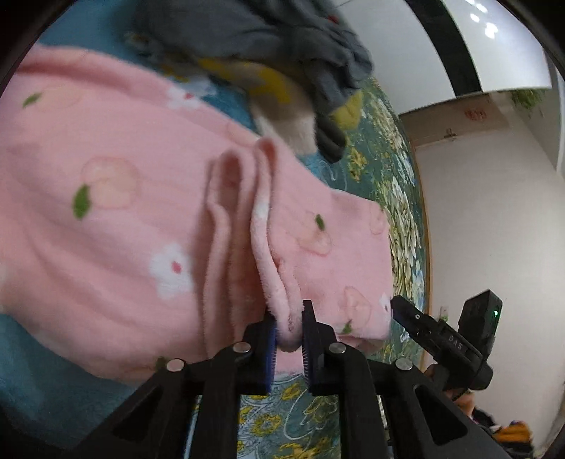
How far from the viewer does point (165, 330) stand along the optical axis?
110mm

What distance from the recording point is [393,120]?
874 millimetres

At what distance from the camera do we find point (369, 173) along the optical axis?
428mm

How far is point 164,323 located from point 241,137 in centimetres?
16.6

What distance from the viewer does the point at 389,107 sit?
922mm

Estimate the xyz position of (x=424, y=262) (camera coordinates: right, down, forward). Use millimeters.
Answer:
(582, 68, 771)

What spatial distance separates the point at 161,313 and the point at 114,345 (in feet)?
0.13

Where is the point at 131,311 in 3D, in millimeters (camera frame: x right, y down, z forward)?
(-88, 38, 99)

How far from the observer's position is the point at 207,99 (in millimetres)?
183

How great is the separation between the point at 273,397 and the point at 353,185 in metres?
0.34

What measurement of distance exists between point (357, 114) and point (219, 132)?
14.39 inches

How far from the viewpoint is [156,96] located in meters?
0.12

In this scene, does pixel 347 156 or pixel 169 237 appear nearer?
pixel 169 237

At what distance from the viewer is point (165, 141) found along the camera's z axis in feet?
0.43

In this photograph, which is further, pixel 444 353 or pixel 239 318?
pixel 444 353

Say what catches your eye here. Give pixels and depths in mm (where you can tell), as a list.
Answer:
- white wall (487, 219)
- pink fleece garment (124, 219): 101 mm

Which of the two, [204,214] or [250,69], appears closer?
[204,214]

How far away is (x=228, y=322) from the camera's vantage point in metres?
0.13
